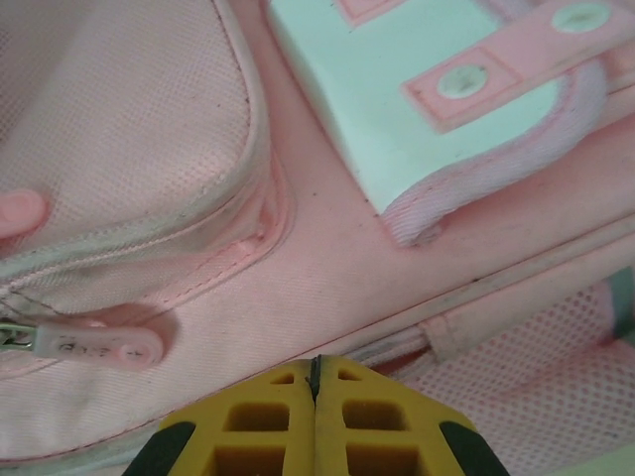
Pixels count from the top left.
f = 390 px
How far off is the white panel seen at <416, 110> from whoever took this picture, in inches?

Looking through the camera, the white panel seen at <416, 110> is about 4.1 inches away.

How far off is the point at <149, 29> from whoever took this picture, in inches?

Looking through the camera, the point at <149, 29> is about 4.9 inches away.

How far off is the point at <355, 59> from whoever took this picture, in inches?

Looking through the camera, the point at <355, 59> is about 4.8 inches away.

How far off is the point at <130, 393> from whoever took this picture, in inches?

Looking through the camera, the point at <130, 393> is about 4.4 inches away.

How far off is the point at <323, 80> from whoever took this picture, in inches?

Looking through the camera, the point at <323, 80> is about 4.8 inches away.

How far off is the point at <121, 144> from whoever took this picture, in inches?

Looking through the camera, the point at <121, 144> is about 4.2 inches away.

